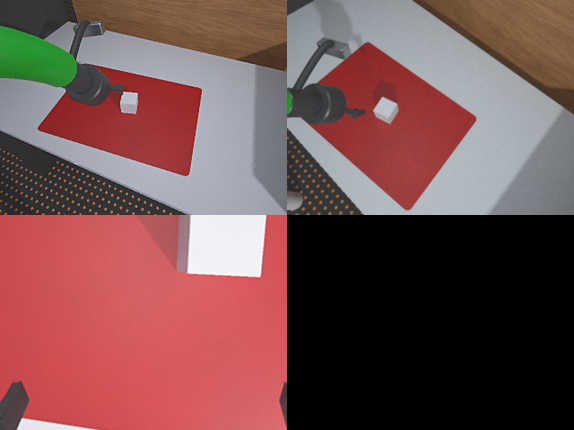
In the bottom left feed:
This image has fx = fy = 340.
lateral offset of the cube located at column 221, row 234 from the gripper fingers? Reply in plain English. In the left-right direction, the cube located at column 221, row 234 is displaced from the claw by 37 mm to the right.
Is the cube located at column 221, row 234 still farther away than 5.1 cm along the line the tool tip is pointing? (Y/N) Y
